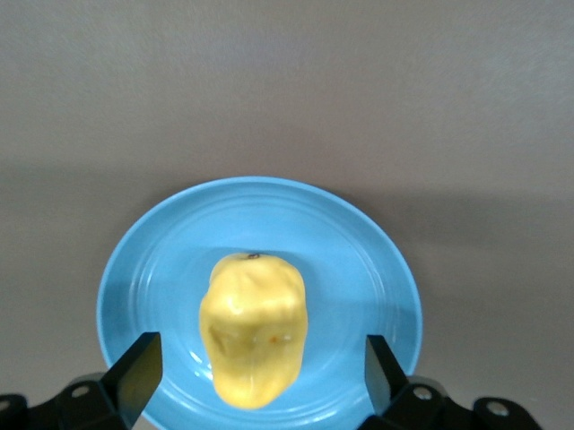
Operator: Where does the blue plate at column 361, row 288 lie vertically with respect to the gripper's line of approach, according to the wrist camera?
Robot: up by 0.9 cm
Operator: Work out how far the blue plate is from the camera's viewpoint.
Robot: 21.5 cm
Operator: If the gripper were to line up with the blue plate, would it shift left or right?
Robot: right
